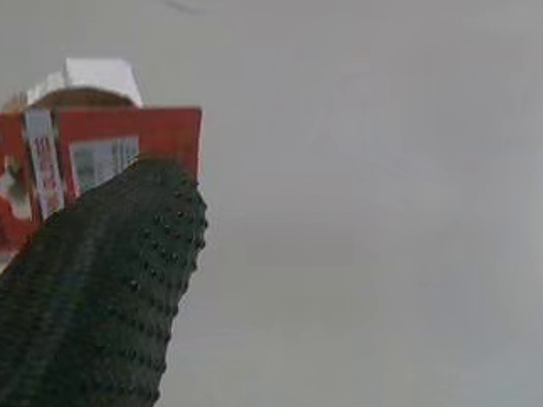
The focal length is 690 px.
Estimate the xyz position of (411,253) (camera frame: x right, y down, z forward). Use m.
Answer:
(0.045, 0.016, 0.218)

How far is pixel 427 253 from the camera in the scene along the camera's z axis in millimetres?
217

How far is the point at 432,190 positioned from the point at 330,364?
0.075 metres

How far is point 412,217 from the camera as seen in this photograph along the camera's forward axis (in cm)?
22.8

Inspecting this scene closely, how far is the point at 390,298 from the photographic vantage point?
8.15 inches

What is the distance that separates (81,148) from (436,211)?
0.375ft

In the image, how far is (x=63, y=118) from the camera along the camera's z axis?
0.657 ft

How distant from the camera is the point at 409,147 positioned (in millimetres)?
251

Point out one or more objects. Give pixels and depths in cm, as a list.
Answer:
- carton (66, 157): 20.8 cm

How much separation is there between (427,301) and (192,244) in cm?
12.0

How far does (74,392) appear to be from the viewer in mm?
67

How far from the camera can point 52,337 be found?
66mm

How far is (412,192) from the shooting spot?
0.774 feet

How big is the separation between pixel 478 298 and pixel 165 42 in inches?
7.56

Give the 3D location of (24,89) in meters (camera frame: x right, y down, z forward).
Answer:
(-0.102, -0.048, 0.296)

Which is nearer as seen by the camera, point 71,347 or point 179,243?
point 71,347
